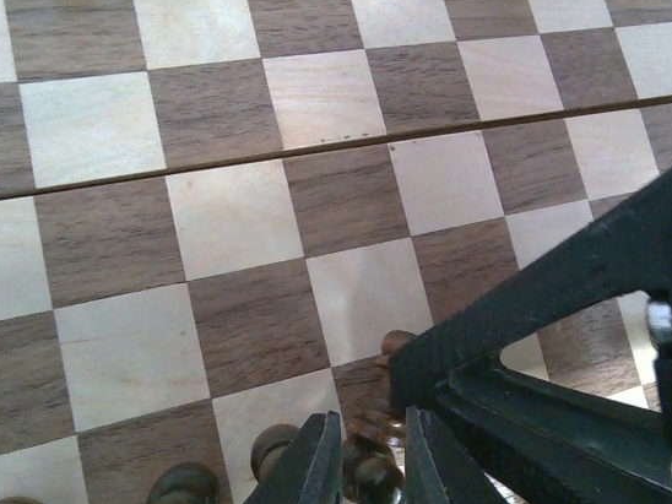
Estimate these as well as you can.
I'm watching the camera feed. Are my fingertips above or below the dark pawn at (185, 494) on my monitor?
In the photo, the fingertips are above the dark pawn at (185, 494).

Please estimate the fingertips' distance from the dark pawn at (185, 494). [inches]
About 1.6 inches from the dark pawn at (185, 494).

